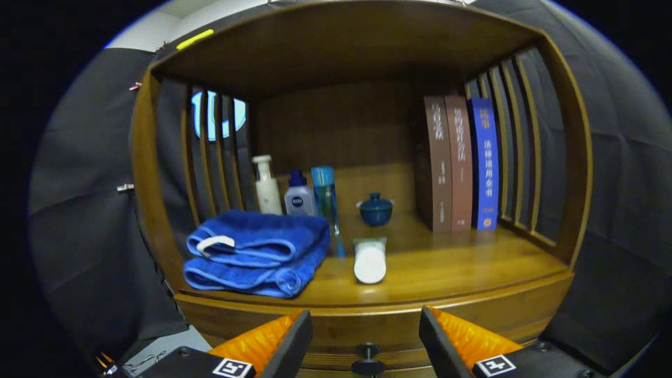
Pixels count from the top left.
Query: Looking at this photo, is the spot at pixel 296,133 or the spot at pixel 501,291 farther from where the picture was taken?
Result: the spot at pixel 296,133
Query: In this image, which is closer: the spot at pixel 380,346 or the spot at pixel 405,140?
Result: the spot at pixel 380,346
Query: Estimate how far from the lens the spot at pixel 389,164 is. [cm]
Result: approx. 51.1 centimeters
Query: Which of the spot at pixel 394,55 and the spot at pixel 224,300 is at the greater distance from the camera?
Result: the spot at pixel 394,55
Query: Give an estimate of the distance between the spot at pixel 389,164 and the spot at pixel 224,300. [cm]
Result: approx. 44.0 centimeters
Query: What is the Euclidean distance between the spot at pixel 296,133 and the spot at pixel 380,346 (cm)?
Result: approx. 50.9 centimeters
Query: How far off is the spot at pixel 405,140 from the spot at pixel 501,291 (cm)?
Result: approx. 41.2 centimeters
